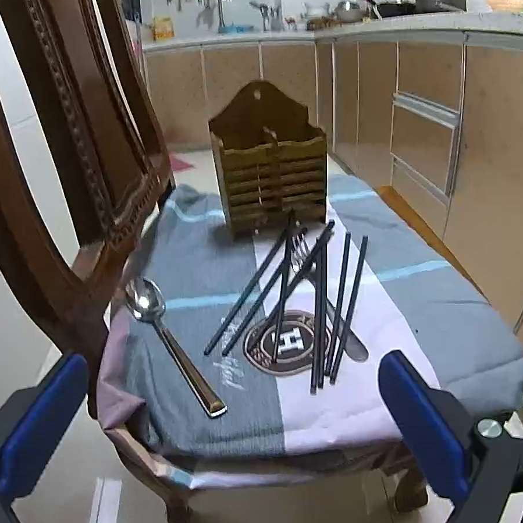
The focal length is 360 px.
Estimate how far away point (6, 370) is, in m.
0.671
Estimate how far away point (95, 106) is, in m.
0.345
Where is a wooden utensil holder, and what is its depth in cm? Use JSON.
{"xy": [268, 173], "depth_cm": 44.5}
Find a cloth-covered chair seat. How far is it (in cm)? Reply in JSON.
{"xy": [412, 254], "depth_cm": 39.8}
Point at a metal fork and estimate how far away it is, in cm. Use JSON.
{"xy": [299, 254], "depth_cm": 43.7}
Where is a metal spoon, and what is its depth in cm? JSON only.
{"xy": [168, 341], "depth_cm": 33.0}
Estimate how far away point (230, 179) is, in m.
0.440
